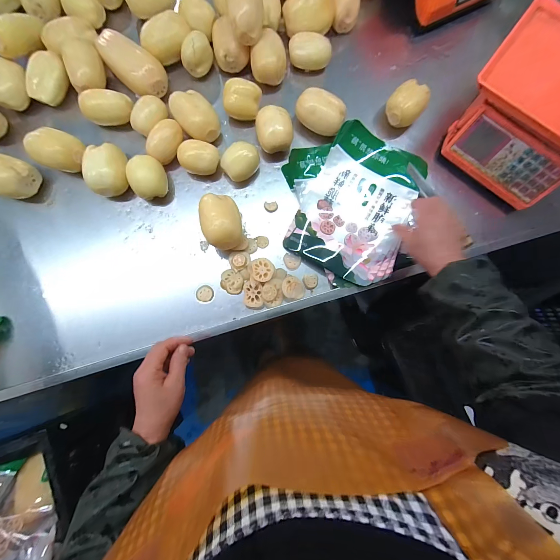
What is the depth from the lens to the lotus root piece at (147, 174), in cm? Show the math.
Opposite edges: (147, 155), (147, 200)
Actual size across the view ≈ 9.2 cm
Size in the image = 200 - 155 = 45 px
Focal length ≈ 260 px
Depth = focal length * actual size / size in the image = 260 * 9.2 / 45 = 53.2 cm
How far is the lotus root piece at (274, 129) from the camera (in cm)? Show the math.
Opposite edges: (272, 104), (272, 154)
Actual size across the view ≈ 10.3 cm
Size in the image = 154 - 104 = 50 px
Depth = focal length * actual size / size in the image = 260 * 10.3 / 50 = 53.6 cm
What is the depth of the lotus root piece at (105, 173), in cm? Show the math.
Opposite edges: (106, 142), (106, 197)
Actual size across the view ≈ 11.1 cm
Size in the image = 197 - 142 = 55 px
Depth = focal length * actual size / size in the image = 260 * 11.1 / 55 = 52.5 cm
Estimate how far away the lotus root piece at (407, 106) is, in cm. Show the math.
Opposite edges: (425, 84), (392, 127)
Actual size across the view ≈ 11.5 cm
Size in the image = sqrt((425 - 392)^2 + (127 - 84)^2) = 54 px
Depth = focal length * actual size / size in the image = 260 * 11.5 / 54 = 55.4 cm
